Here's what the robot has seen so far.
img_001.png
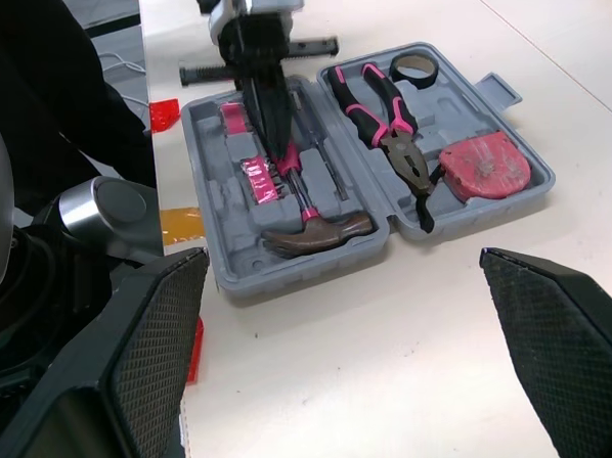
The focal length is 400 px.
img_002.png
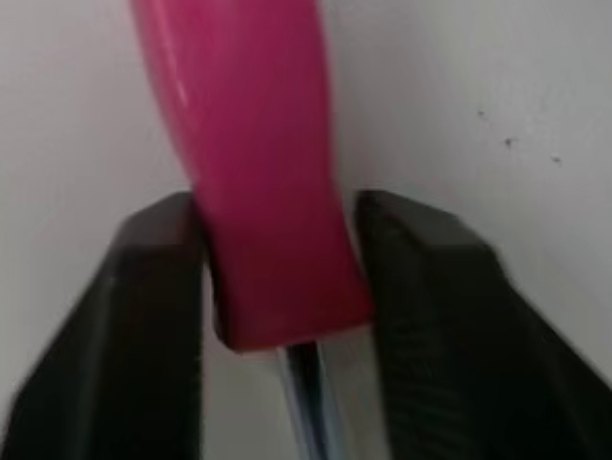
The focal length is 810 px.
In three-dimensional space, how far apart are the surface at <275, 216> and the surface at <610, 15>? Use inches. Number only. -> 2
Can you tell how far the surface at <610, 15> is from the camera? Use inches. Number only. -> 4
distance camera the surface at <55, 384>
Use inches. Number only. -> 3
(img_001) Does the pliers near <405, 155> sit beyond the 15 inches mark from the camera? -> No.
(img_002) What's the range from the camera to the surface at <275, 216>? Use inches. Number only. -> 3
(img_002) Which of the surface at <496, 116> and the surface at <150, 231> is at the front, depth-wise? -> surface at <150, 231>
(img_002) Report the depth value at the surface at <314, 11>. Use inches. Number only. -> 3
